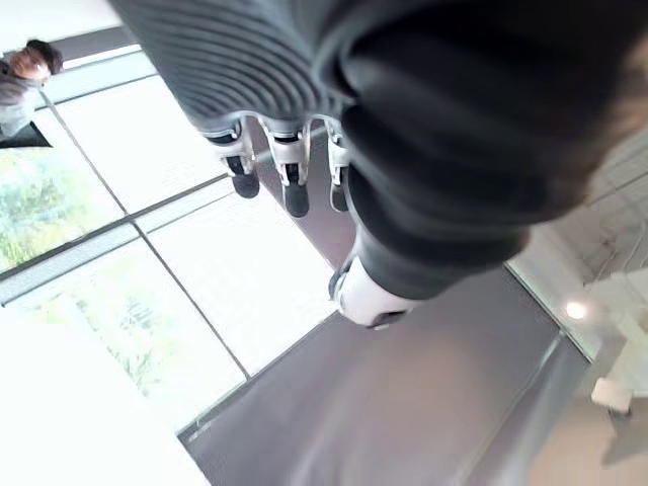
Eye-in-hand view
Which is nearer in depth, the spot at (x=231, y=123) or the spot at (x=577, y=54)? Looks like the spot at (x=577, y=54).
What's the camera's distance to the spot at (x=536, y=193)? Use millimetres. About 65mm.
camera to the spot at (x=560, y=142) distance pls
Use millimetres. Its depth is about 57mm.
What's the camera's distance to the spot at (x=590, y=162)? Use millimetres. Somewhere near 62mm.
Distance from the spot at (x=536, y=193) to the spot at (x=391, y=154)? Use millimetres. It comes to 32mm.
The spot at (x=500, y=127) is how far from the camera? Use millimetres. I'd say 55mm.
Depth of the spot at (x=391, y=154) from the viewer? Use millimetres. I'd say 65mm.
how far the spot at (x=577, y=54) from the spot at (x=560, y=142)
Use millimetres. Roughly 15mm in a straight line.
